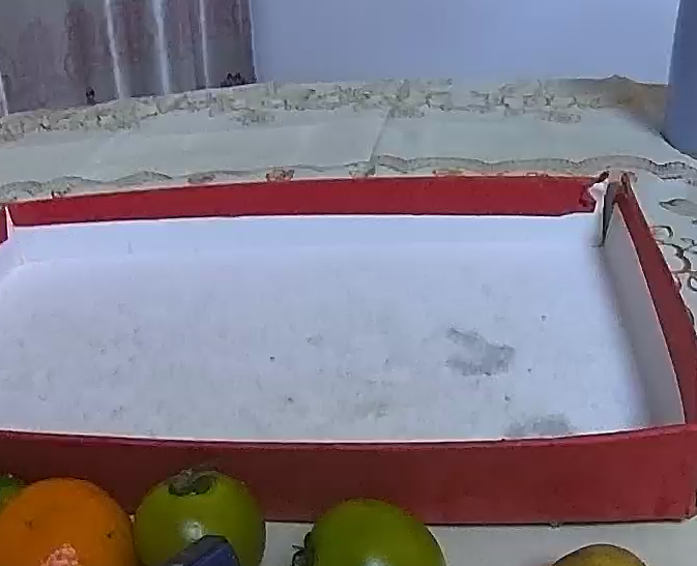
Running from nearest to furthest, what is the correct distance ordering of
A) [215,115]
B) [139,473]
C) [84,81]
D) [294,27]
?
[139,473] → [215,115] → [84,81] → [294,27]

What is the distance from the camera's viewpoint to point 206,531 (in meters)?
0.180

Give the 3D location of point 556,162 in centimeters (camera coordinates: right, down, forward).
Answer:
(12.9, -7.7, 47.2)

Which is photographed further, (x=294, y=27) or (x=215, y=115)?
(x=294, y=27)

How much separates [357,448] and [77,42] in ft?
3.746

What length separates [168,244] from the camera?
1.256 ft

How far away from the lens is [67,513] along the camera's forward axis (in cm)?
18.1

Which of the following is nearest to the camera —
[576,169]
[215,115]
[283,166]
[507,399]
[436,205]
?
[507,399]

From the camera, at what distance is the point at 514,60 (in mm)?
1168

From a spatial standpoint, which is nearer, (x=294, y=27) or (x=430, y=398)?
(x=430, y=398)

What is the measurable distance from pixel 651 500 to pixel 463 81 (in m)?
0.541

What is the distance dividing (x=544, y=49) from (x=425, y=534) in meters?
1.082

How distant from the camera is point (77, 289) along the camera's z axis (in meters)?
0.362

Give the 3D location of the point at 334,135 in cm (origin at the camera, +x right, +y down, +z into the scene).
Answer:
(-1.2, -10.6, 55.1)

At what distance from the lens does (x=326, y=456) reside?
0.193m

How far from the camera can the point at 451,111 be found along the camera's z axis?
59.1cm

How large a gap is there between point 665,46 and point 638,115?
0.563 m

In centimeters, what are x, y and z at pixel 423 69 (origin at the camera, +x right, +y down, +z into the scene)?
(11.6, -35.7, 126.0)

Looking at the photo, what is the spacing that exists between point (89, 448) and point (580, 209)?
24.6 cm

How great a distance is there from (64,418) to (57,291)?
0.108 meters

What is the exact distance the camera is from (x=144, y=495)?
191mm

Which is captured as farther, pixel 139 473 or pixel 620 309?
pixel 620 309

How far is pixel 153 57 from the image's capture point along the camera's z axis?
1.310m
